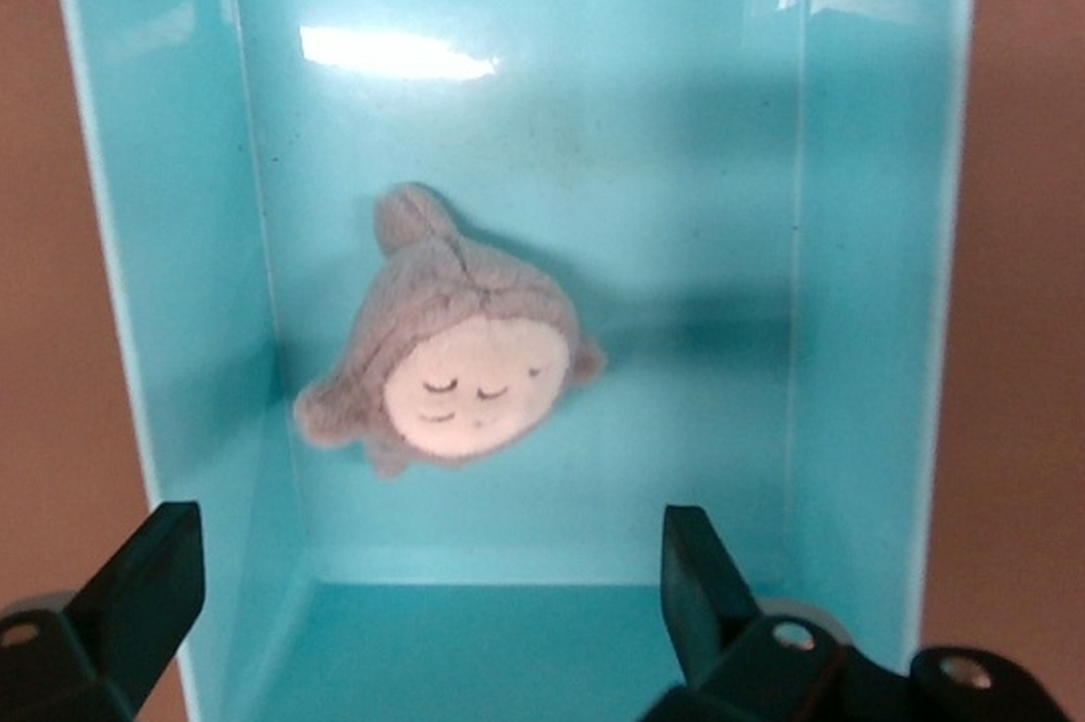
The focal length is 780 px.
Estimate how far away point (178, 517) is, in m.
0.14
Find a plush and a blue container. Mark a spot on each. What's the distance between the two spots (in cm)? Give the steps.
Plush: pixel (468, 346), depth ≈ 26.1 cm
Blue container: pixel (639, 7), depth ≈ 29.6 cm
Difference in the image plane ≈ 14.1 cm
Depth difference = 29.6 − 26.1 = 3.5 cm
Straight-line distance = √(difference in the image plane² + depth difference²) = √(14.1² + 3.5²) = 14.5 cm
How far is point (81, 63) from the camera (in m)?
0.22
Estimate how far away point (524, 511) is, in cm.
35.2
